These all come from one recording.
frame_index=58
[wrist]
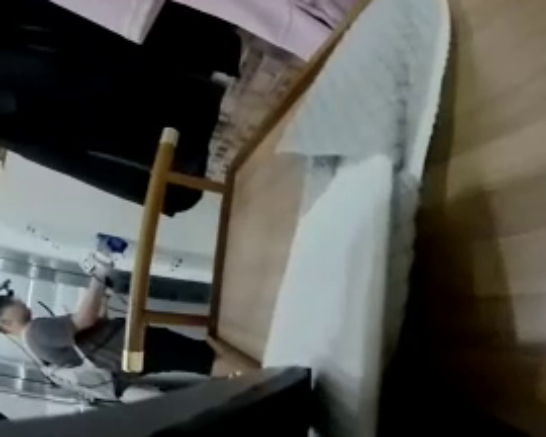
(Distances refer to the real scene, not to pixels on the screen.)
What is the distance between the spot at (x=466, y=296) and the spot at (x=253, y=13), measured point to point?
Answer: 441 mm
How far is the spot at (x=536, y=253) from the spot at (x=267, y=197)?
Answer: 298 mm
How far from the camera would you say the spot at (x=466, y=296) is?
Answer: 92 mm
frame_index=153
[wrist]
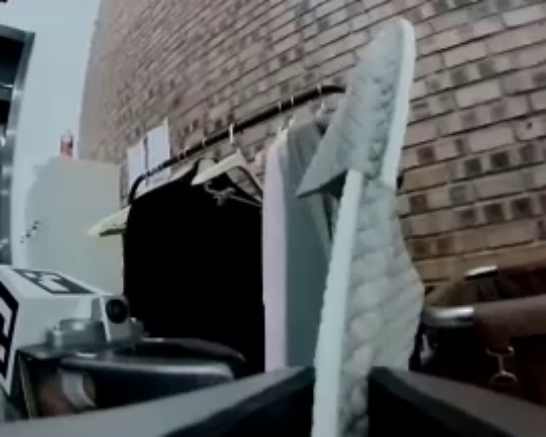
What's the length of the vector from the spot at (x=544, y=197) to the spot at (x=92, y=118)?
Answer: 2774 mm
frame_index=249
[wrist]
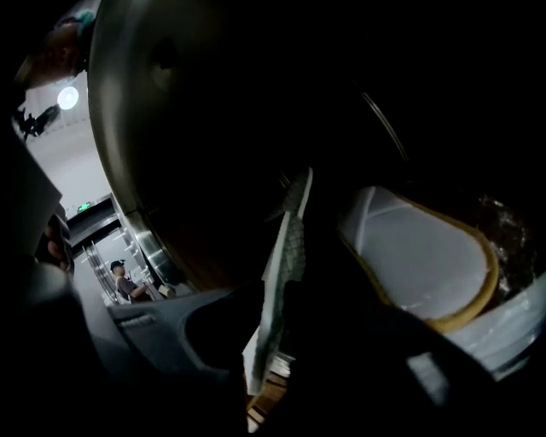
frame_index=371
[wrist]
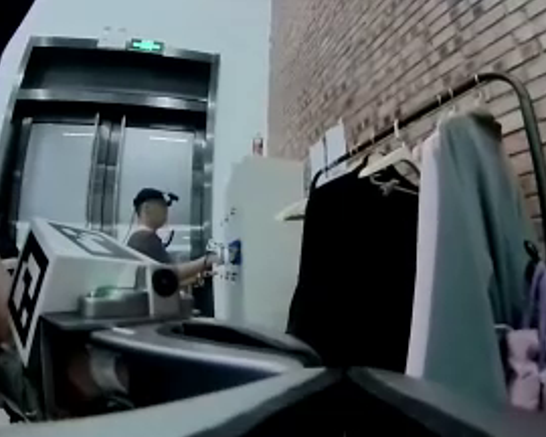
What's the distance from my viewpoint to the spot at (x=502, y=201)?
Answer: 461 mm
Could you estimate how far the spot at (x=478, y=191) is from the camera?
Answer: 427 mm
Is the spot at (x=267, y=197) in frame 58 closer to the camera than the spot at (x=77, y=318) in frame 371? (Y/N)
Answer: N
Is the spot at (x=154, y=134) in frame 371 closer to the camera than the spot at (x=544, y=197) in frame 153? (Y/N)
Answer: N
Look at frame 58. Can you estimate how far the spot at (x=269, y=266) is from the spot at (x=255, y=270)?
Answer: 45 mm
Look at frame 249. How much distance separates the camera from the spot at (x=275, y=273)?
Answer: 90 mm
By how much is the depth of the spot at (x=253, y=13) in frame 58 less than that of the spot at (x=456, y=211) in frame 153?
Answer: 277 mm
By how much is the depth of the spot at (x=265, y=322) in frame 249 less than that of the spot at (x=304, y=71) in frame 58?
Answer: 197 mm
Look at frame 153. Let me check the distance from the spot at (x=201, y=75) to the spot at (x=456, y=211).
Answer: 1221 mm
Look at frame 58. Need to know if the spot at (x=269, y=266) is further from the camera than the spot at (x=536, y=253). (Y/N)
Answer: Y
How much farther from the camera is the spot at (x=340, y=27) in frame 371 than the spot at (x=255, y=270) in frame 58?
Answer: 1266 mm
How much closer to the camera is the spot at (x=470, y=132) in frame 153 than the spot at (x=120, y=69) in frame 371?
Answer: 2135 mm
